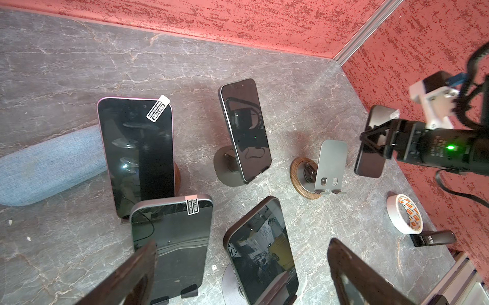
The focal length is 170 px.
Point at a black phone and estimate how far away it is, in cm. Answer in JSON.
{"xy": [238, 94], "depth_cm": 25.6}
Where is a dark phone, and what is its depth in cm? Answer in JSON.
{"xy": [255, 242], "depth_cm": 17.1}
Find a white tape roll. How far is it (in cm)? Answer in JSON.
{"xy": [413, 228], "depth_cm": 45.4}
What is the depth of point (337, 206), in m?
0.40
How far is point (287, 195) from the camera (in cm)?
36.7
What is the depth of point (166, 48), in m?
0.41
